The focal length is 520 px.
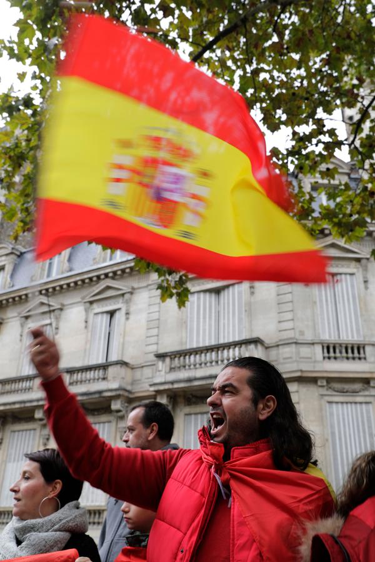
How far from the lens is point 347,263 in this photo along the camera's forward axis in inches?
592

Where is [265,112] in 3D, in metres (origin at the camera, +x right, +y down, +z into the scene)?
(1.00, -2.16, 6.68)

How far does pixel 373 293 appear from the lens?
47.4 ft

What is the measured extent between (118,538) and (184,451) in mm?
1362

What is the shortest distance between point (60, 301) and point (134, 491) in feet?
55.2

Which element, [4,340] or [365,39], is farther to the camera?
[4,340]

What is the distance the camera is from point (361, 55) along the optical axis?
21.4 ft

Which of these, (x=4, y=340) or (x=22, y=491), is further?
(x=4, y=340)

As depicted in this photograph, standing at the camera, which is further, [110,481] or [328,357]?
[328,357]

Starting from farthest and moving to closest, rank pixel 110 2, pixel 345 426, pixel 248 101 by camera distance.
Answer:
pixel 345 426, pixel 248 101, pixel 110 2

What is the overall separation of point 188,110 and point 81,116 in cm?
61

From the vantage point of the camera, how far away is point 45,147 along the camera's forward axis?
2.34 meters

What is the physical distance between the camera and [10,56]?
20.4ft

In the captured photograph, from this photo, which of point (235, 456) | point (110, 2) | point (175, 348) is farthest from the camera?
point (175, 348)

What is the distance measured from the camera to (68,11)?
5.27 metres

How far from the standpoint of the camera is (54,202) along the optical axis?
1992mm

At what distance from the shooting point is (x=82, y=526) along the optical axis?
8.91 ft

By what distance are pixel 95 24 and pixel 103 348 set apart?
48.5 feet

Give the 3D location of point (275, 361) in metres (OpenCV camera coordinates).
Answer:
(2.34, 2.16, 13.89)

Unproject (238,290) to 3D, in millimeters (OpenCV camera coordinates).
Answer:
(1517, 289, 15531)

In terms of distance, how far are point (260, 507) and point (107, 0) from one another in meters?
5.35

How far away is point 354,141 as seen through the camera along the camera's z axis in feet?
22.2

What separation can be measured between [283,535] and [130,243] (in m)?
1.19
